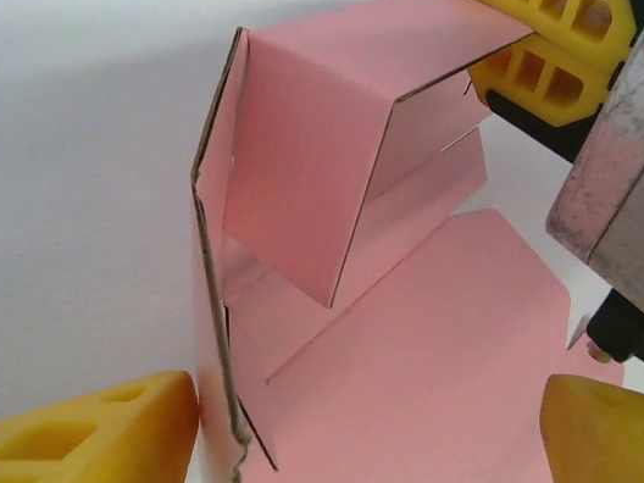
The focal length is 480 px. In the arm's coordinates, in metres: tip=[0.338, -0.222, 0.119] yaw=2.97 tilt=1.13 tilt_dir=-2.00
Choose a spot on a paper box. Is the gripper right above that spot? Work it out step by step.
Paper box: pixel (448, 354)
Where the gripper would land: (249, 457)
Error right in the picture ≈ 0.079 m
Error up in the picture ≈ 0.046 m
Picture right, in the arm's axes = (cos(yaw), sin(yaw)) = (cos(2.97), sin(2.97)) = (-0.985, 0.171)
Picture up, in the arm's axes = (-sin(yaw), cos(yaw)) = (-0.171, -0.985)
Move = error right · picture right + error up · picture up = 0.079 · (-0.985, 0.171) + 0.046 · (-0.171, -0.985) = (-0.086, -0.032) m
Target = tip + move = (0.338, -0.222) + (-0.086, -0.032) = (0.252, -0.254) m
Distance to move = √((-0.086)² + (-0.032)²) = 0.092 m
Lined up (within 0.02 m)? 0.092 ≥ 0.02, so no
